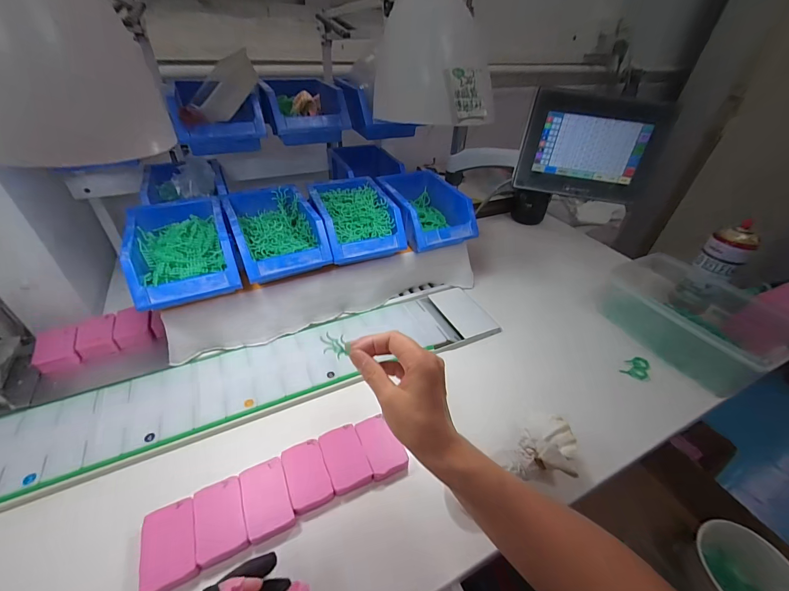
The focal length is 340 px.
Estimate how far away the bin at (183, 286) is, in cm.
48.2
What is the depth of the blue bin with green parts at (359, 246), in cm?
58.3
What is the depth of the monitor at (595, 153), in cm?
52.9
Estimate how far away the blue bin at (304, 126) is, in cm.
58.5
